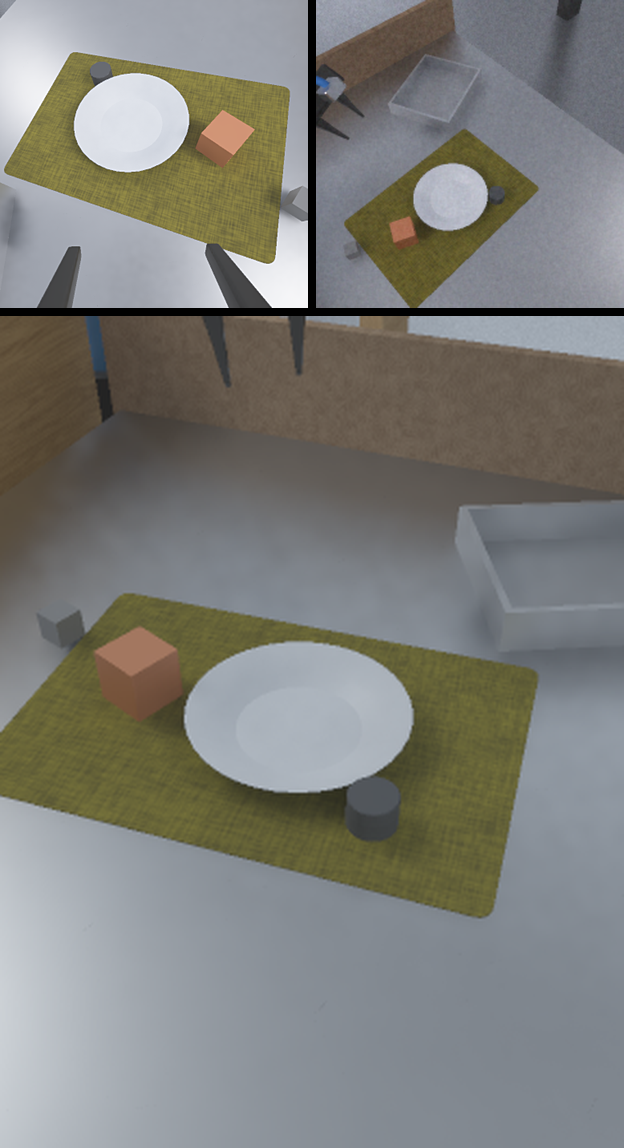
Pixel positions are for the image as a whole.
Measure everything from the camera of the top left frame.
What forward advance puts the fingertips level with the block seen at (223, 138), in centimetres? No need to be exact. Just the number. -> 19
What left-right shift would put the TCP in line with the block seen at (223, 138), in centimetres? No need to be exact. Just the number. Count right as positive. -> +12
how much do we translate the arm in the plane perpendicular to the gripper's axis to target the cylinder
(Unit: centimetres) No need to be exact. Just the number. Use signs: + is right and down. -> -4, -6
Distance the end effector must still advance to draw level with the plate, in centimetres? No need to be exact. Just the number. -> 28
How far past the fingertips, in the pointing direction, is the cylinder, in centimetres? No need to be exact. Just the number. -> 33
